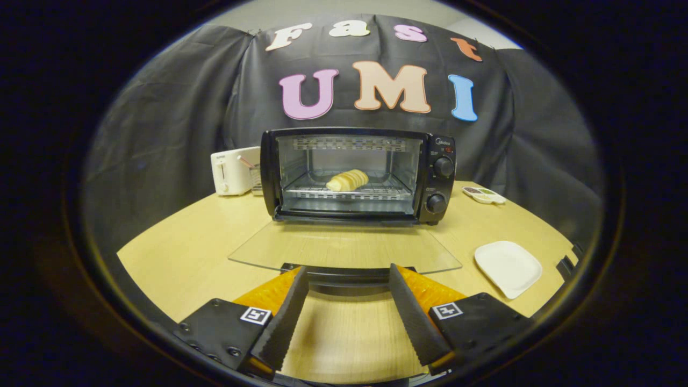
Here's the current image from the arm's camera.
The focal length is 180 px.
Find the depth of the surface at (478, 100). Use m. Just the number.
Answer:
0.576
How far off is the toaster oven seen at (357, 174) from whoever took this picture? Use m. Just the number.
Answer:
0.359
Can you tell if the surface at (227, 259) is more than 0.4 m away from the camera? Answer yes or no.
Answer:
No.
How far off is the surface at (332, 325) from whoever took this picture? Use m. Just the number.
Answer:
0.134
I want to know how far the surface at (488, 267) is from the camera. Use m. Just the number.
Answer:
0.178
